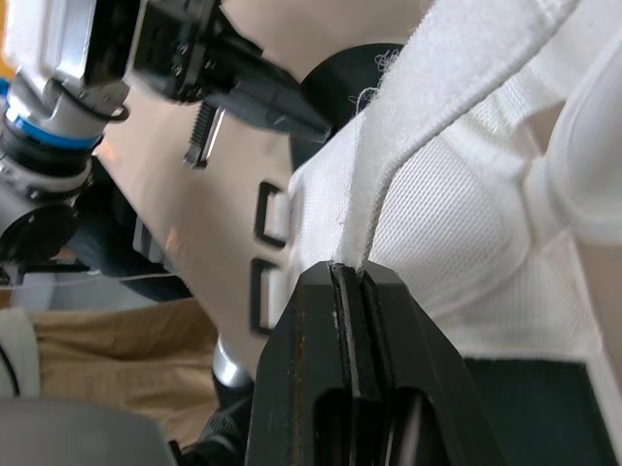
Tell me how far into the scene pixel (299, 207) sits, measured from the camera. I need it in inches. 8.6 inches
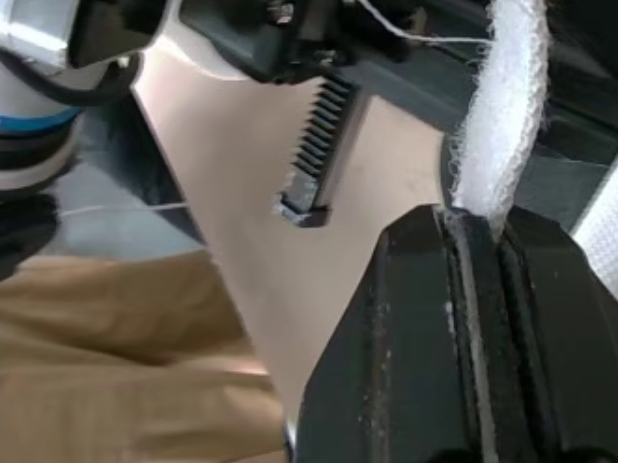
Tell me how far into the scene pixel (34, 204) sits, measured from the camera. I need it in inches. 12.5 inches
